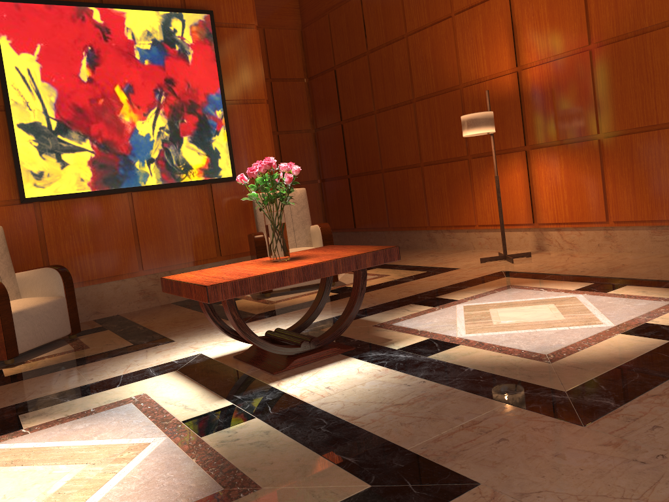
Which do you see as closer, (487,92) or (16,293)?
(16,293)

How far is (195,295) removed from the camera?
9.27 ft

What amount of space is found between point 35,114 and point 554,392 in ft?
15.4

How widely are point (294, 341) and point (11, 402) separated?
153cm

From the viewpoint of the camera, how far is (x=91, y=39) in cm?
526

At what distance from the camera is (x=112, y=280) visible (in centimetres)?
540

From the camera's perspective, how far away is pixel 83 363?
3740 mm

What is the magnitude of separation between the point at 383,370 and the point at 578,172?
141 inches

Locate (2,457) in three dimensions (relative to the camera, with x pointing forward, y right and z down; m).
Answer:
(2.34, -1.34, 0.93)

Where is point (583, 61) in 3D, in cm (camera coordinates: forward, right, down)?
(526, 226, -151)

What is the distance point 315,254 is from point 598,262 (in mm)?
2797

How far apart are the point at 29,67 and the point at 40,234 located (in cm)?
144

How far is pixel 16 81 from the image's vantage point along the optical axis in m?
4.92

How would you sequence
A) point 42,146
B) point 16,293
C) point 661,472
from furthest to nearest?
point 42,146 → point 16,293 → point 661,472

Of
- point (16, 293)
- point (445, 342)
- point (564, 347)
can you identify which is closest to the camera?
point (564, 347)

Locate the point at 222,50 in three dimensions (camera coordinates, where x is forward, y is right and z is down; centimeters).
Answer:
(602, -117, -184)

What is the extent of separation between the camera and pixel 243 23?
20.2 feet

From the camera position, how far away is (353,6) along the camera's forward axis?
26.0 ft

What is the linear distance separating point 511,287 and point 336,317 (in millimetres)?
1347

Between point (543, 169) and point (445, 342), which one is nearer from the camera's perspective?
point (445, 342)

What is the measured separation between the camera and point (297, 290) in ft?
18.0

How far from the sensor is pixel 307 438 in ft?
7.02

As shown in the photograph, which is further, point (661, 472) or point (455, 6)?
point (455, 6)
